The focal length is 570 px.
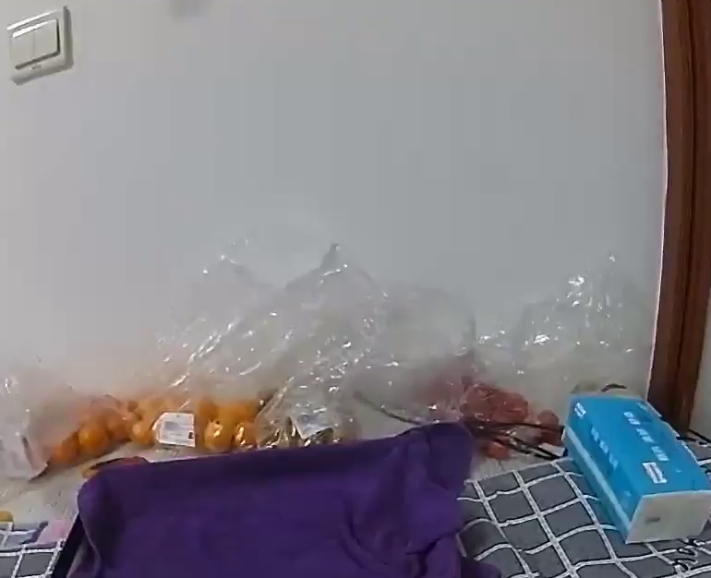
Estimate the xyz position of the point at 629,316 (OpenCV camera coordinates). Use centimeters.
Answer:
(37.2, 2.2, 71.9)

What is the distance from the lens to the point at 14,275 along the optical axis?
0.668 meters

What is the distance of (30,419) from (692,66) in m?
0.867

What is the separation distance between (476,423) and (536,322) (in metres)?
0.165

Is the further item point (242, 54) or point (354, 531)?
point (242, 54)

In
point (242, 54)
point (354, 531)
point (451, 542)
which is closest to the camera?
point (451, 542)

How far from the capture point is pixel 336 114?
25.52 inches

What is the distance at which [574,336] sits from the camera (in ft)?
2.084

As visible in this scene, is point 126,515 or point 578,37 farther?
point 578,37

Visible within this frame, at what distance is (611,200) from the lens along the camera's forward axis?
2.235ft

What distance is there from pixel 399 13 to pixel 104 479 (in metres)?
0.605

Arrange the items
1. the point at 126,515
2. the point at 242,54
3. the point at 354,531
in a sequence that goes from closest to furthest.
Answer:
the point at 354,531 → the point at 126,515 → the point at 242,54

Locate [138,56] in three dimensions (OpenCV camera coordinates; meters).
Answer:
(-0.258, -0.295, 0.618)

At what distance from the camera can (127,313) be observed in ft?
2.265

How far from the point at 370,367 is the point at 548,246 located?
0.287 meters

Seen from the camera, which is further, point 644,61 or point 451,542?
point 644,61

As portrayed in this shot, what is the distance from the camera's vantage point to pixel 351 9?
2.027 feet

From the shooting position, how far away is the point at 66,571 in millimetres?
397

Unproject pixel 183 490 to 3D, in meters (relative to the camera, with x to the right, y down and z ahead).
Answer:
(-0.174, 0.193, 0.522)

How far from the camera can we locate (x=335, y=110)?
647 millimetres

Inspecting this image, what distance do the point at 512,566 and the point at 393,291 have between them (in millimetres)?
381

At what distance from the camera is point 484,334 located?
680mm

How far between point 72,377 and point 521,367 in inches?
22.95
